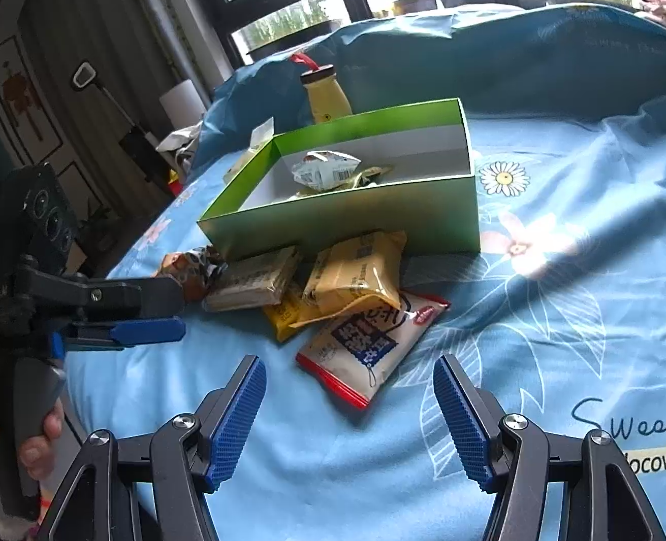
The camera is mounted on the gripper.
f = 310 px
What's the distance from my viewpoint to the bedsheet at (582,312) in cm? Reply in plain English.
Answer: The distance between the lens and the bedsheet at (582,312) is 16.0 cm.
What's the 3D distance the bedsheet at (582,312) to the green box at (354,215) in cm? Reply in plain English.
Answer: The vector from the bedsheet at (582,312) to the green box at (354,215) has a length of 18.7 cm.
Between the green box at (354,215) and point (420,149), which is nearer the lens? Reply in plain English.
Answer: When point (420,149) and the green box at (354,215) are compared by distance to the camera, the closer is the green box at (354,215).
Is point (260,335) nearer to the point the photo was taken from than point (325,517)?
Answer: no
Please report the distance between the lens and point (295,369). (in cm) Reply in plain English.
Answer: Relative to the camera, point (295,369) sits at a depth of 21.9 cm.
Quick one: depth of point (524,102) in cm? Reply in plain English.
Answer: From the viewpoint of this photo, point (524,102) is 37.9 cm away.
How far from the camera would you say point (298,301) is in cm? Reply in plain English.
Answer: The estimated depth of point (298,301) from the camera is 25.4 cm.
